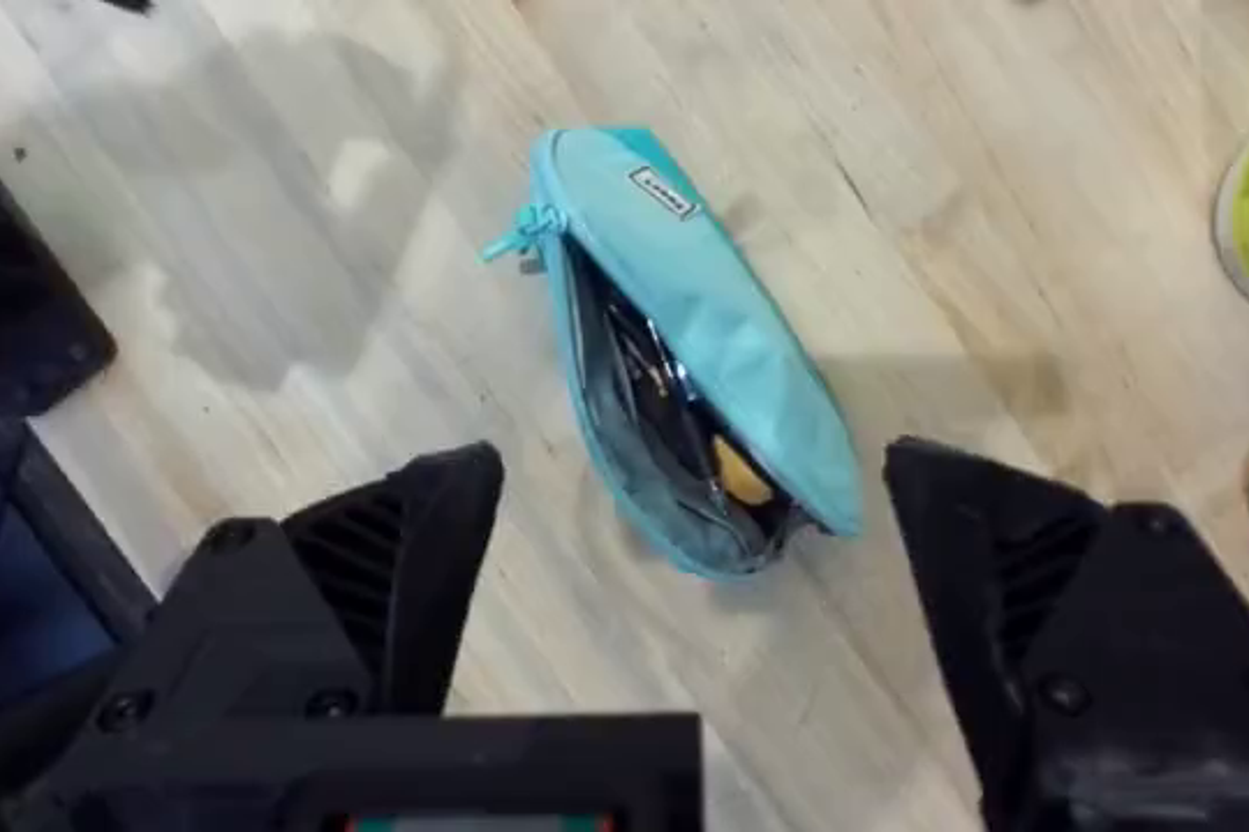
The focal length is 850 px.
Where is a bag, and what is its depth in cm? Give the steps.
Position in the image: (734, 380)
Endpoints: (550, 130), (780, 555)
Span in the image = √((780 - 550)² + (555 - 130)²) = 483 px
Actual span ≈ 23.0 cm
Depth = focal length · actual span / span in the image = 850 · 23.0 / 483 = 40.5 cm
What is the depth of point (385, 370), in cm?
46.1
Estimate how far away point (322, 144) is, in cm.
45.4
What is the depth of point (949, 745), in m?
0.456
